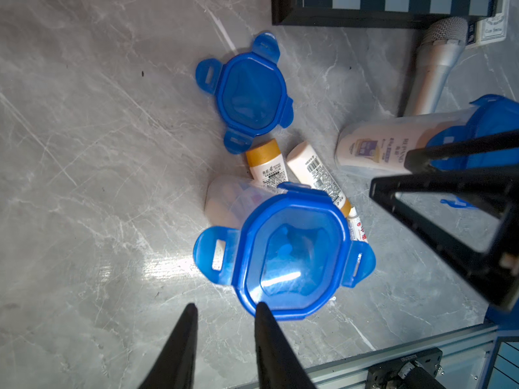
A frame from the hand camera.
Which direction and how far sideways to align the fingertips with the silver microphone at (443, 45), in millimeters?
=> Maybe 276 mm to the right.
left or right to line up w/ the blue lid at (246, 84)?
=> I'd say right.
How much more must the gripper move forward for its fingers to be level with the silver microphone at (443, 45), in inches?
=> The silver microphone at (443, 45): 10.4 in.
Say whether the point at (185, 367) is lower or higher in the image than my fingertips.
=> The point at (185, 367) is lower in the image.
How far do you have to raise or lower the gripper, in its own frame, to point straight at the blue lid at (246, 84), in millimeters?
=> Shift 78 mm up.
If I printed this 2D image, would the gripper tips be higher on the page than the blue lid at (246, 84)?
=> No.
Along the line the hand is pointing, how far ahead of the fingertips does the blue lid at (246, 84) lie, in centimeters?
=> Something like 21.1 cm.
